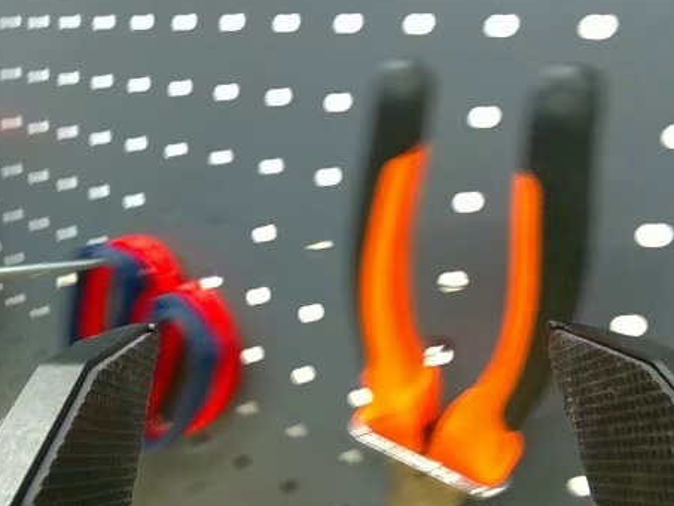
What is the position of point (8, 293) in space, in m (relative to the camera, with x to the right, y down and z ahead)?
(-0.174, 0.021, 0.295)

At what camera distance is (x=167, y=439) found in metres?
0.22

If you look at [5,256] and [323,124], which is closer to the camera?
[323,124]

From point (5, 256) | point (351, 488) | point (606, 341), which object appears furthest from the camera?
point (5, 256)

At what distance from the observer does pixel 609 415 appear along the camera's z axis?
0.284ft

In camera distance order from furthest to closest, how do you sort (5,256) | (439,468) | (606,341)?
(5,256), (439,468), (606,341)

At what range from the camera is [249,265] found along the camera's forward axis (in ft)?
0.68

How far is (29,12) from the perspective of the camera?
25.5 cm

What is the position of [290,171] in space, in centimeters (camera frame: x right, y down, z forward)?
(-1.5, -2.7, 19.4)

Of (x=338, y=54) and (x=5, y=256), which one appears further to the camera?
(x=5, y=256)

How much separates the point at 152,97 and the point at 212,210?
0.168 ft

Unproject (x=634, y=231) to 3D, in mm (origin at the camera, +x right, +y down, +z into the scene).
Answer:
(72, -5, 146)

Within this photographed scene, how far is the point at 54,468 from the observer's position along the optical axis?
0.06m

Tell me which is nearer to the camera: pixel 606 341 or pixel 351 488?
pixel 606 341

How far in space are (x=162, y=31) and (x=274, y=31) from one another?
5.1cm

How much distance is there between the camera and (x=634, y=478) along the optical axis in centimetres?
7.9

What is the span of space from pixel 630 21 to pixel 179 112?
14.6 cm

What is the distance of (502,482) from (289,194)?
10.9cm

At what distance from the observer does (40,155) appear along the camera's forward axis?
0.27 metres

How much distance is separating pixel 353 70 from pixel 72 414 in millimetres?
139

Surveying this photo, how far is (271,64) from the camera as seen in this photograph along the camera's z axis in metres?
0.19

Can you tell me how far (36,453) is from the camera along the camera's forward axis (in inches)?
2.36

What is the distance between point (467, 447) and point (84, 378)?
0.359ft
